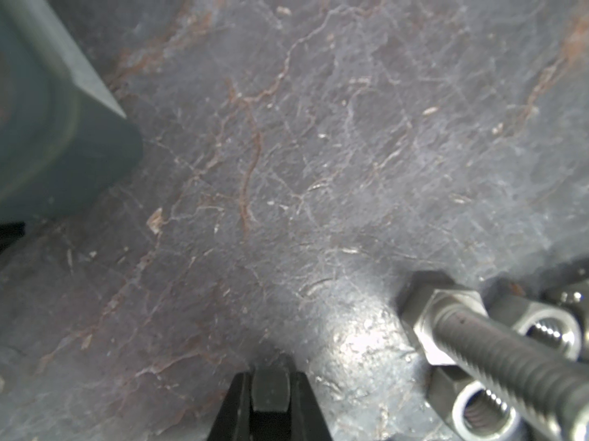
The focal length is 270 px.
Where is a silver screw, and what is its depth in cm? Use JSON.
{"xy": [562, 396], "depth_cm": 5.2}
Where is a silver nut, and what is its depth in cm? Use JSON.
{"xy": [481, 419], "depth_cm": 9.5}
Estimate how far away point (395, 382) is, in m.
0.10
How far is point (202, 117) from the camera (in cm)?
8.8
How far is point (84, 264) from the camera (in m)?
0.09
